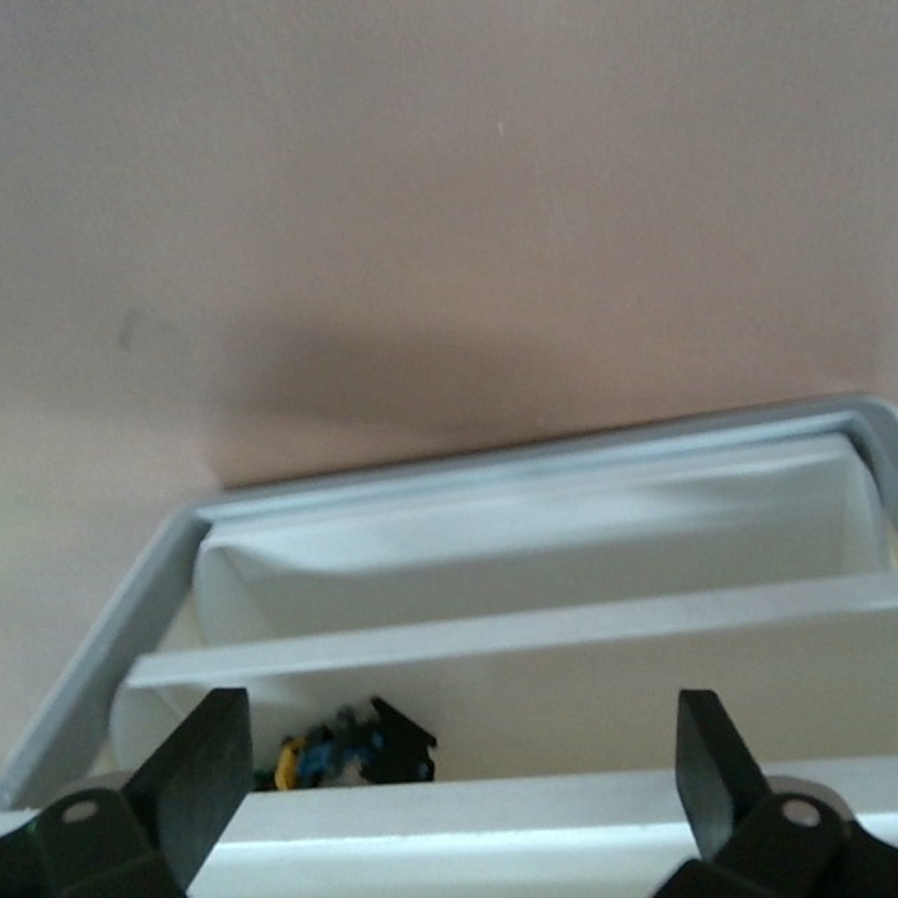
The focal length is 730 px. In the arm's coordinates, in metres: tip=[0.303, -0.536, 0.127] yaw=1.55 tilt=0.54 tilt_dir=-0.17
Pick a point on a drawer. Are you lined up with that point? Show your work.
Drawer: pixel (541, 627)
Where the gripper would land: (510, 410)
Offset right in the picture ≈ 0.015 m
Offset up in the picture ≈ -0.023 m
Picture right, in the arm's axes = (cos(yaw), sin(yaw)) = (cos(1.55), sin(1.55)) = (0.021, 1.000)
Picture up, in the arm's axes = (-sin(yaw), cos(yaw)) = (-1.000, 0.021)
Move = offset right · picture right + offset up · picture up = 0.015 · (0.021, 1.000) + (-0.023) · (-1.000, 0.021) = (0.023, 0.015) m
Goal = tip + move = (0.303, -0.536) + (0.023, 0.015) = (0.326, -0.521) m
Length of the move = √(0.023² + 0.015²) = 0.027 m
Lined up (within 0.02 m)? 0.027 ≥ 0.02, so no
